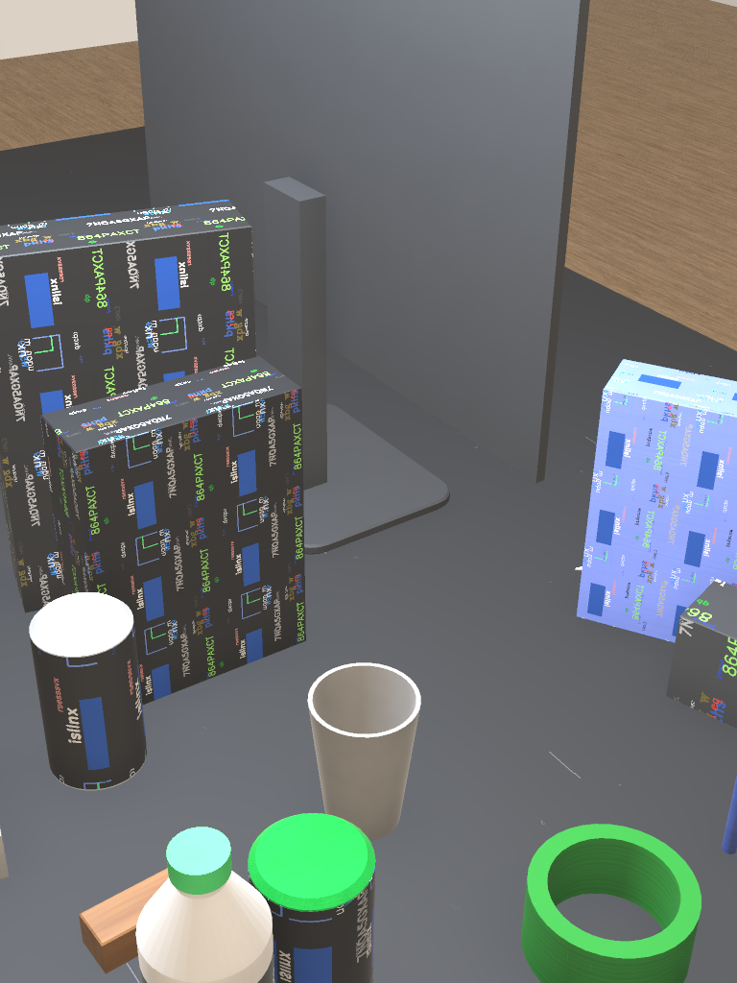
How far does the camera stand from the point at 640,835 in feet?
2.64

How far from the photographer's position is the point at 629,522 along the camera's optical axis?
1.00 metres

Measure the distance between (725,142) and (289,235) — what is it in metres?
3.52

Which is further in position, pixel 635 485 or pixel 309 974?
pixel 635 485

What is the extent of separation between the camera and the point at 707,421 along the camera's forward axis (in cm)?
93.6

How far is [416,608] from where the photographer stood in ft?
3.52

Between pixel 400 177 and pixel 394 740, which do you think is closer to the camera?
pixel 394 740

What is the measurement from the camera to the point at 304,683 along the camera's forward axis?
992mm

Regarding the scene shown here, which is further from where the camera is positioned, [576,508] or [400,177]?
[576,508]

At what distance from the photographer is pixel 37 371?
37.87 inches

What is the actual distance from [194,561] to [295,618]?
11.6cm

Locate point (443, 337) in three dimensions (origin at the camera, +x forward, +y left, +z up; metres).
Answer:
(1.000, -0.056, 0.115)

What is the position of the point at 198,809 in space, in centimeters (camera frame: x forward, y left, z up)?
(88.3, 11.2, -21.0)

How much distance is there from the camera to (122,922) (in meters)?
0.77

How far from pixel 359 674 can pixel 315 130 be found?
17.84 inches

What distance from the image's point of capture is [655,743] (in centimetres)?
94.2

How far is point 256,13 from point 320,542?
17.15 inches
